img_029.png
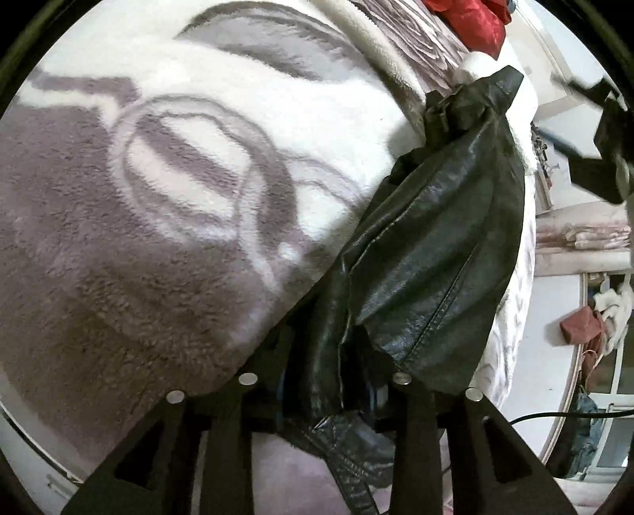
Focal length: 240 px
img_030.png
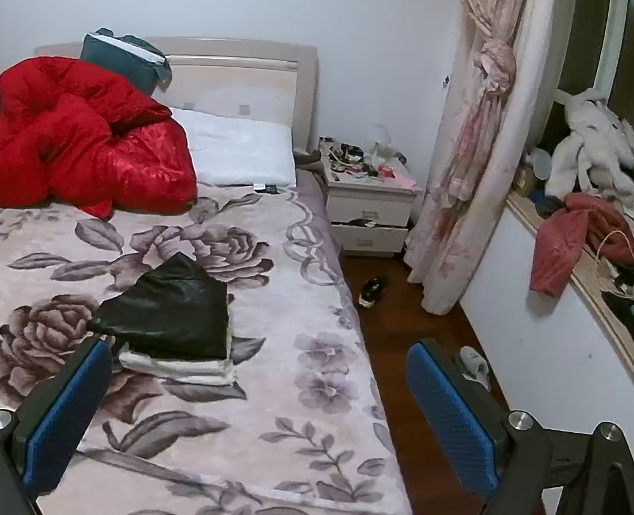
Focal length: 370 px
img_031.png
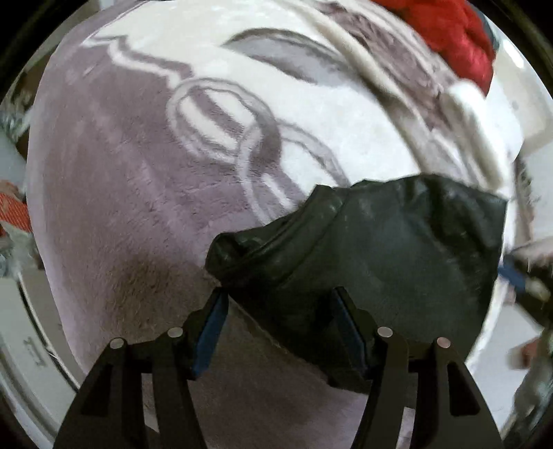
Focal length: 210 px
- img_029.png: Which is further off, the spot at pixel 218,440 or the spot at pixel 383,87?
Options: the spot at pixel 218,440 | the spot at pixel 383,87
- the spot at pixel 383,87
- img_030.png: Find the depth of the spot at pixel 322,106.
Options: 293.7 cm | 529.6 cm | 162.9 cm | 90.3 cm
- 162.9 cm
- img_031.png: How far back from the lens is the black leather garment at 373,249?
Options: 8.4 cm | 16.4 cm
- 16.4 cm
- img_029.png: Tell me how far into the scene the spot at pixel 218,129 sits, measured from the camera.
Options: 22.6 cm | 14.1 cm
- 14.1 cm
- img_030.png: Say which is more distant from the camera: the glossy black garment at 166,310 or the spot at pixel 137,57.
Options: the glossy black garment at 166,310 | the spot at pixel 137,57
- the spot at pixel 137,57
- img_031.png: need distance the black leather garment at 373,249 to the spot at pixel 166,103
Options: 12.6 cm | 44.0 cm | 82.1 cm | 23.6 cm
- 23.6 cm
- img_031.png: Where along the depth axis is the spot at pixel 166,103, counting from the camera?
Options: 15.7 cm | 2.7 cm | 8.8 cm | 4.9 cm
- 15.7 cm
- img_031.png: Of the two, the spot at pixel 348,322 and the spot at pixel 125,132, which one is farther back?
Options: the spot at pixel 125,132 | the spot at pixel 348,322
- the spot at pixel 125,132
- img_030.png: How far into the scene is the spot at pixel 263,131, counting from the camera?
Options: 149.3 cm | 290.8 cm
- 149.3 cm
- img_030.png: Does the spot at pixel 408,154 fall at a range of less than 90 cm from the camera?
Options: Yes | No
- No
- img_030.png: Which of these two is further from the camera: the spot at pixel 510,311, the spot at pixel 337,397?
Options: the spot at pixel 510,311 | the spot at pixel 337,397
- the spot at pixel 510,311
